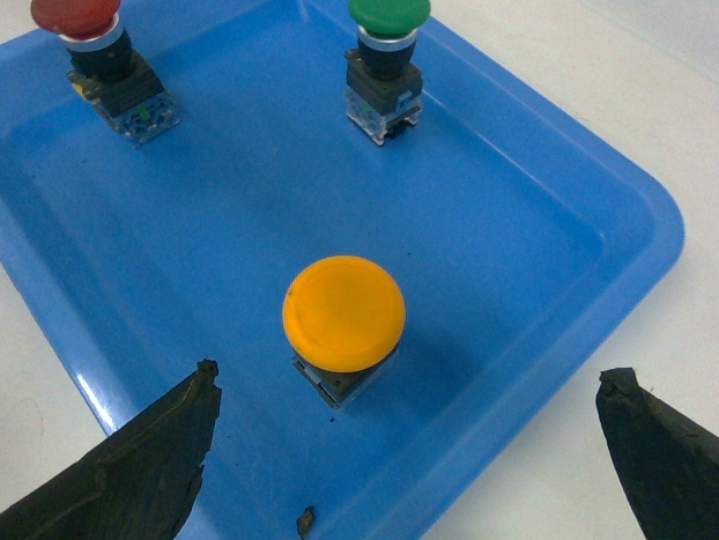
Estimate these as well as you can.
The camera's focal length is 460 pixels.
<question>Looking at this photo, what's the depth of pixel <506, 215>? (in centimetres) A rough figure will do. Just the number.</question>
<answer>24</answer>
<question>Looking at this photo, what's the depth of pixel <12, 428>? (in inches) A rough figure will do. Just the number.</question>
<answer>8</answer>
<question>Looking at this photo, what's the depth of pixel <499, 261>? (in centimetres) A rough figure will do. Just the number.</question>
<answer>23</answer>
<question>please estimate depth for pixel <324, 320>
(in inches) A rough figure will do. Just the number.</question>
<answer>5</answer>
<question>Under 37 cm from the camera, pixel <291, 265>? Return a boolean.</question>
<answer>True</answer>
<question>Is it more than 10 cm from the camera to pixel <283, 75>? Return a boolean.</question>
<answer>True</answer>
